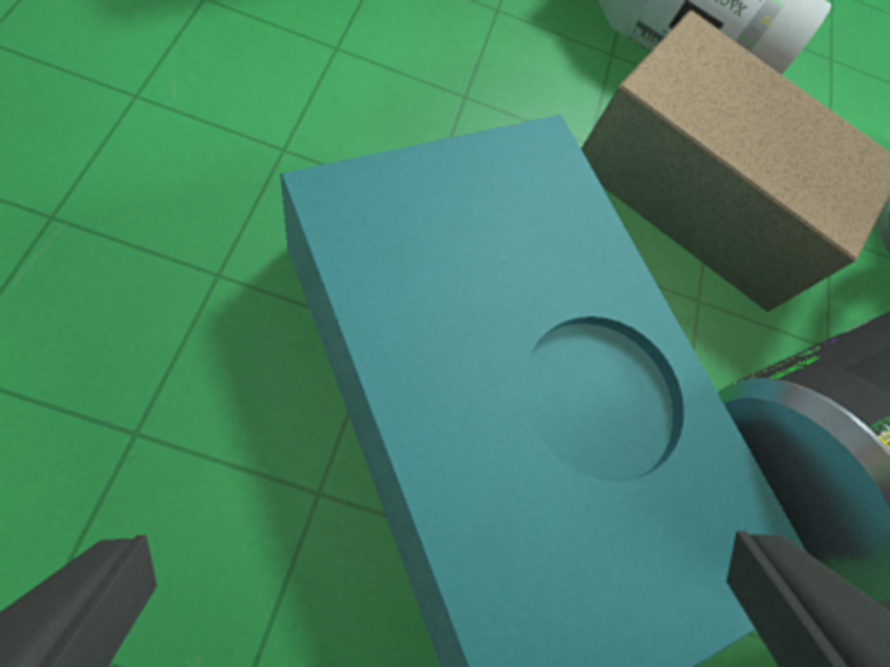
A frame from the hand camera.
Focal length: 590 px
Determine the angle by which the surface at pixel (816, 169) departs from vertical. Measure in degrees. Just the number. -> 90
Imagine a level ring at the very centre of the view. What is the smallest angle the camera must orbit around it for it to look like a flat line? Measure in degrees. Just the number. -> 65
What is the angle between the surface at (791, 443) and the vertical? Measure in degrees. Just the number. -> 0
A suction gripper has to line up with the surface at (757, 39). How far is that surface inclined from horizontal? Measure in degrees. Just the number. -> 56
